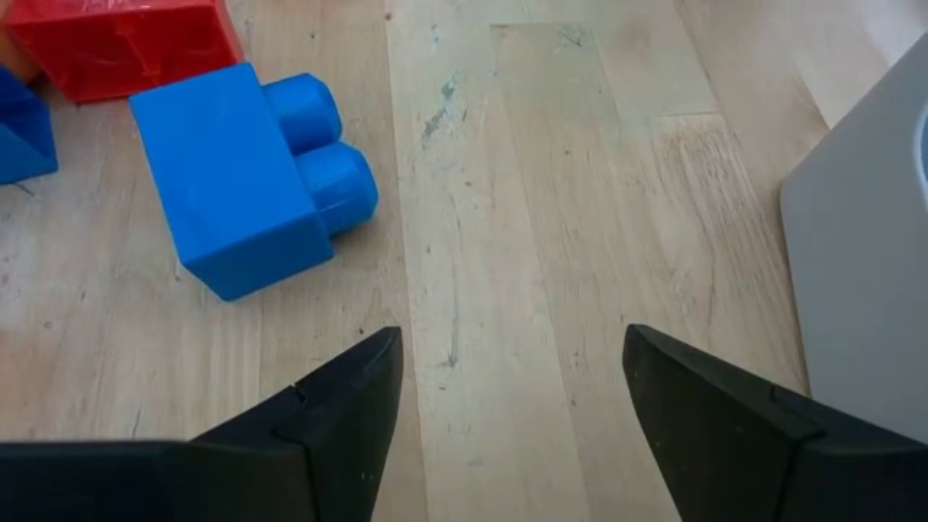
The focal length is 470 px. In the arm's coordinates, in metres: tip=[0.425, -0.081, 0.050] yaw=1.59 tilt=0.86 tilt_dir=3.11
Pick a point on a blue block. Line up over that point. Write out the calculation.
Blue block: pixel (254, 176)
Spot straight below the gripper: (491, 387)
Gap right in the picture ≈ -0.072 m
Gap up in the picture ≈ 0.050 m
Picture right, in the arm's axes = (cos(yaw), sin(yaw)) = (cos(1.59), sin(1.59)) = (-0.019, 1.000)
Picture up, in the arm's axes = (-sin(yaw), cos(yaw)) = (-1.000, -0.019)
Move = gap right * picture right + gap up * picture up = -0.072 * (-0.019, 1.000) + 0.050 * (-1.000, -0.019) = (-0.049, -0.073) m
Goal = tip + move = (0.425, -0.081) + (-0.049, -0.073) = (0.376, -0.154) m
Distance to move = sqrt((-0.049)^2 + (-0.073)^2) = 0.088 m
Already lined up (within 0.02 m)? 0.088 >= 0.02, so no
